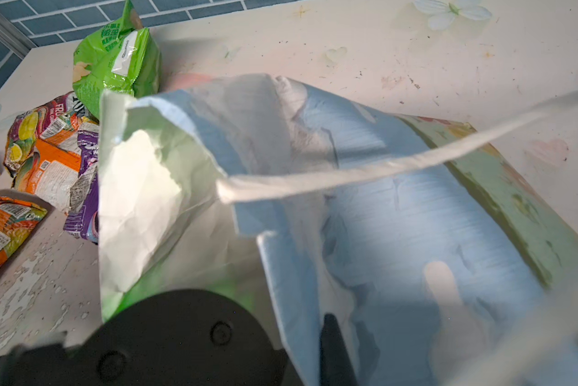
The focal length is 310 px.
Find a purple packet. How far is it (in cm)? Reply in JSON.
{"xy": [80, 224], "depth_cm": 35.1}
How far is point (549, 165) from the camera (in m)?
0.321
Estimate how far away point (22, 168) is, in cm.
43.3
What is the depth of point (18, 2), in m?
0.649
